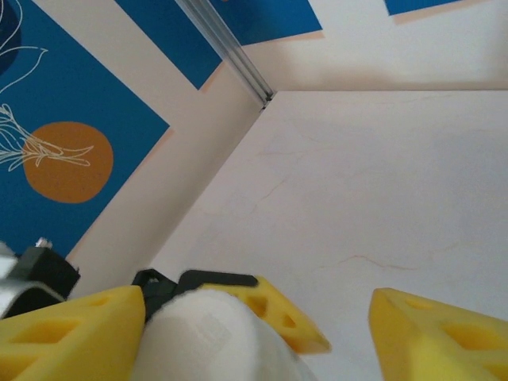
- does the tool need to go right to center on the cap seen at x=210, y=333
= No.
